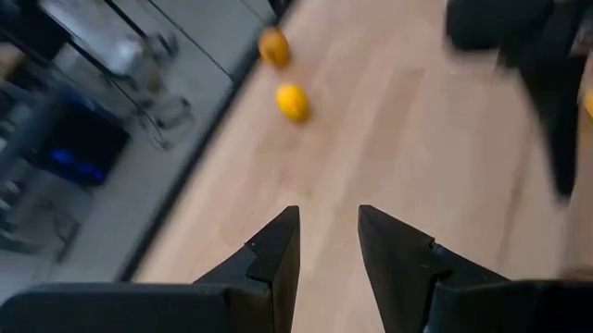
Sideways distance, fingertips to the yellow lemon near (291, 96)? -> The left/right gap between the gripper fingers and the yellow lemon near (291, 96) measures 24 mm left.
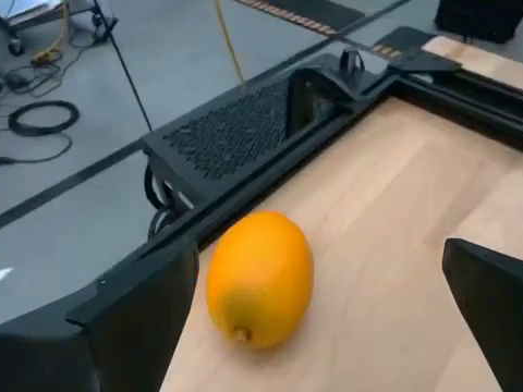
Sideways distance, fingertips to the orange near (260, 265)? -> The left/right gap between the gripper fingers and the orange near (260, 265) measures 24 mm left.
